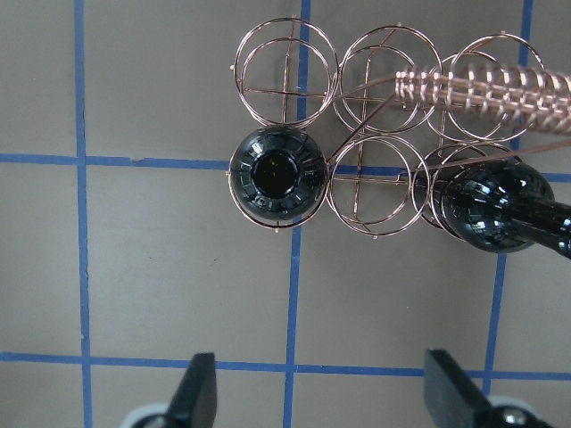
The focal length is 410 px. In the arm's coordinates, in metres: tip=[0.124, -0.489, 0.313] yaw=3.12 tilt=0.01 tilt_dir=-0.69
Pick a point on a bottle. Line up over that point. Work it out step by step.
Bottle: at (278, 167)
Spot straight below the gripper: (301, 241)
Error right in the image ≈ -0.017 m
Error up in the image ≈ 0.079 m
Image right, in the arm's axes = (cos(yaw), sin(yaw)) = (cos(3.12), sin(3.12)) = (-1.000, 0.022)
Image up, in the arm's axes = (-sin(yaw), cos(yaw)) = (-0.022, -1.000)
Move = error right · image right + error up · image up = -0.017 · (-1.000, 0.022) + 0.079 · (-0.022, -1.000) = (0.015, -0.079) m
Target = tip + move = (0.124, -0.489) + (0.015, -0.079) = (0.139, -0.568) m
Distance to move = √(0.015² + (-0.079)²) = 0.080 m
Lined up before moving (within 0.02 m)? 0.080 ≥ 0.02, so no
